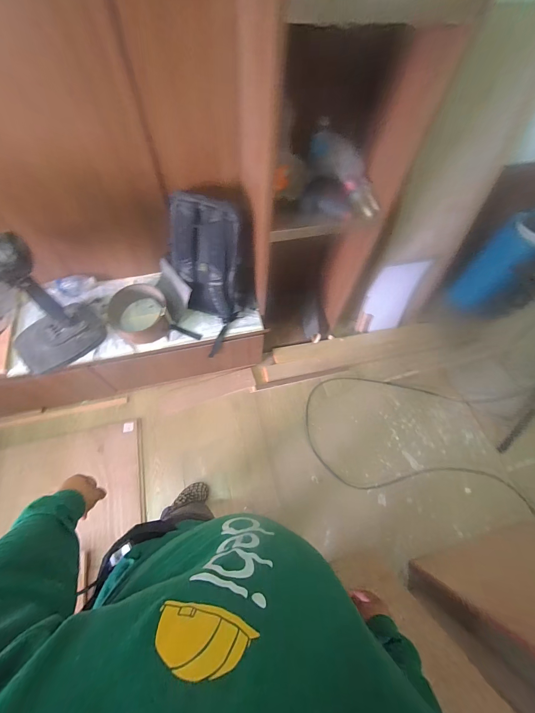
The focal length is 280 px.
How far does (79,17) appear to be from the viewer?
62.9cm

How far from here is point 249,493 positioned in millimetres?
1318

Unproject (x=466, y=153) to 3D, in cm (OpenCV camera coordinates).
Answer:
(76.8, -78.5, 108.0)

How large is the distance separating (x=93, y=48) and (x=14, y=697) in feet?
3.595

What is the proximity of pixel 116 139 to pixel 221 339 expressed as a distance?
74.3cm

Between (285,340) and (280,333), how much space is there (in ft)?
0.166

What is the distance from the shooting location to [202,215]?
95.6 cm

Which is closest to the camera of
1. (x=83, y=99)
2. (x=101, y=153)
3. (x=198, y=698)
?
(x=198, y=698)

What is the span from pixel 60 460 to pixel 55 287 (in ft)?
2.570

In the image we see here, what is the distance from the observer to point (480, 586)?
3.779 ft

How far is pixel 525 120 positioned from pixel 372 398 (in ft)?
4.047

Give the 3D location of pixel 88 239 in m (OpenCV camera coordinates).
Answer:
(-0.724, -0.475, 1.132)

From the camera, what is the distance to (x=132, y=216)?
108.0 cm

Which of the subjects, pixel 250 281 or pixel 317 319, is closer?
pixel 250 281

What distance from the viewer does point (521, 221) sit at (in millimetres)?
1394

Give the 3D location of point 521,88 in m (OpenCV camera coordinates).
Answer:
(0.822, -0.869, 0.907)

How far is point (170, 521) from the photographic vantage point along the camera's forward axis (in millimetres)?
560

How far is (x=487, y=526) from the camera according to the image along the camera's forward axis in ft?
4.130

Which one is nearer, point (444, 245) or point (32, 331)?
point (32, 331)

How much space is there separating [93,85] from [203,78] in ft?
0.958

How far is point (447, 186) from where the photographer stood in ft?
3.903

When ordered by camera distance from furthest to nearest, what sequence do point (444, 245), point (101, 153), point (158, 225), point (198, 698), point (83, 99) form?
point (444, 245) → point (158, 225) → point (101, 153) → point (83, 99) → point (198, 698)
